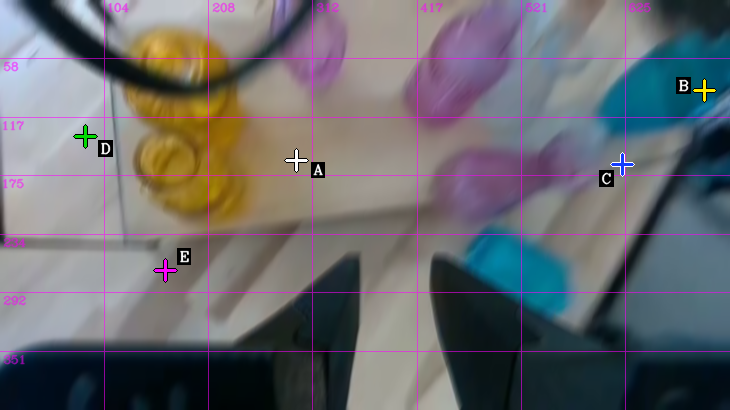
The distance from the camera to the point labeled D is 34.7 cm.
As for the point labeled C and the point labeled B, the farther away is the point labeled C.
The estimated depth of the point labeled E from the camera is 34.6 cm.
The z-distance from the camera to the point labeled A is 33.4 cm.
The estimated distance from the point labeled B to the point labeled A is 38.4 cm.
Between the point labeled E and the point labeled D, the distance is 14.9 cm.
